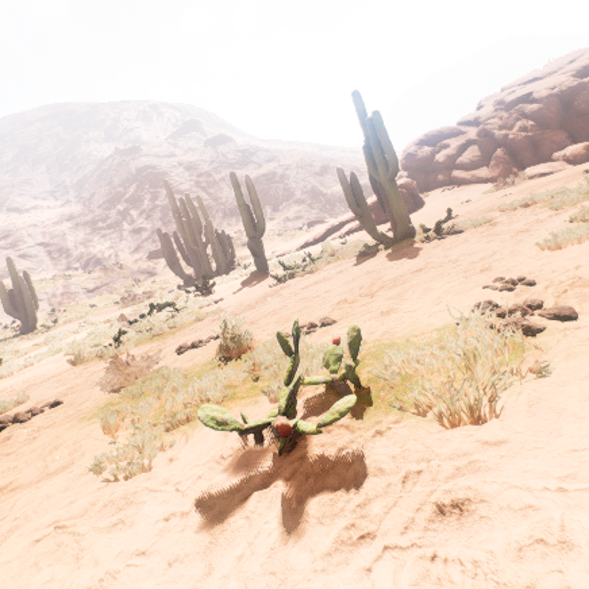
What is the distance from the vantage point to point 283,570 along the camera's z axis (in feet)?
5.68

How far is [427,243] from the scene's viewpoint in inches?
350

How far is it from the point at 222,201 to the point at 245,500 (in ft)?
176

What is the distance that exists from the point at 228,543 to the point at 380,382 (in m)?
1.43

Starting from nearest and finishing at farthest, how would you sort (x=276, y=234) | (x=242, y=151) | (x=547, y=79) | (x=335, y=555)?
(x=335, y=555), (x=547, y=79), (x=276, y=234), (x=242, y=151)

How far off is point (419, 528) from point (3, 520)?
9.03 ft

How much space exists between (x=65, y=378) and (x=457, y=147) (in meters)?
20.0

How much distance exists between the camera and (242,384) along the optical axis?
3890 millimetres

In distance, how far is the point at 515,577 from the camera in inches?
53.3

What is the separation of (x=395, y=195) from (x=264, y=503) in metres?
8.84

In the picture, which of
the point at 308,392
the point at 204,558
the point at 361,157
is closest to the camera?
the point at 204,558

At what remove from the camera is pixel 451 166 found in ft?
67.9

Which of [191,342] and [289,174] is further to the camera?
[289,174]

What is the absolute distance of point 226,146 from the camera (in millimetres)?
66111

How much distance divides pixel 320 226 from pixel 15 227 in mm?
47161

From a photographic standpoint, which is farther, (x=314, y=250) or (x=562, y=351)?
(x=314, y=250)

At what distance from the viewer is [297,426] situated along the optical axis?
227 centimetres

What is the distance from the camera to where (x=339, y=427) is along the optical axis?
8.48ft

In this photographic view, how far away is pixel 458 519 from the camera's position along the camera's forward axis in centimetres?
167

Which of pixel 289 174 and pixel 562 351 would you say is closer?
pixel 562 351

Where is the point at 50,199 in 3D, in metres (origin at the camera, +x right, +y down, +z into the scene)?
(-39.44, -15.63, 68.22)

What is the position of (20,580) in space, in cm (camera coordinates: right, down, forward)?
(-134, 138, 223)

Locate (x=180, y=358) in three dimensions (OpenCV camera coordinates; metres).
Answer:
(-1.58, 0.86, 6.06)
